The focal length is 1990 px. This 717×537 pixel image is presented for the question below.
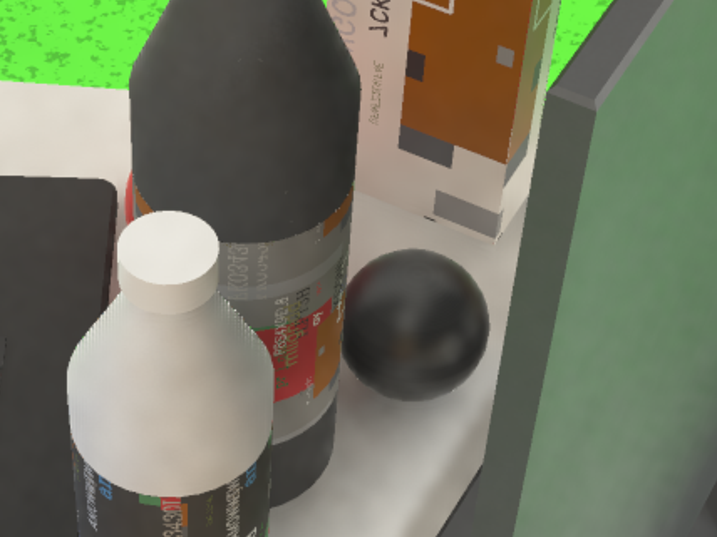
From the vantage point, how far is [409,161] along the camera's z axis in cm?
85.3

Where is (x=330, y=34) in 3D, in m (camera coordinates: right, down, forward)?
(-0.009, -0.074, 0.630)

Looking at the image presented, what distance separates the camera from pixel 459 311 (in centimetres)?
76.5

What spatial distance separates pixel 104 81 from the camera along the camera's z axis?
192.3 cm

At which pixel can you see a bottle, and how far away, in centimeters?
(171, 462), 60.6 centimeters

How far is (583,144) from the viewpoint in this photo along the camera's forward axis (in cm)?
29.2

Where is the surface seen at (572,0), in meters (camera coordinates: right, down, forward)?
(0.218, -0.274, 2.044)

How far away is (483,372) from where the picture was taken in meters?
0.81

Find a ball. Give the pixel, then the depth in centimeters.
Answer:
(414, 325), 75.9 centimeters

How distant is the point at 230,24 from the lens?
60.6cm

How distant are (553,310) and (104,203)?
552 mm

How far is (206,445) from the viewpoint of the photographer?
60.7cm

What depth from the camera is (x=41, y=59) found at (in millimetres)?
1939
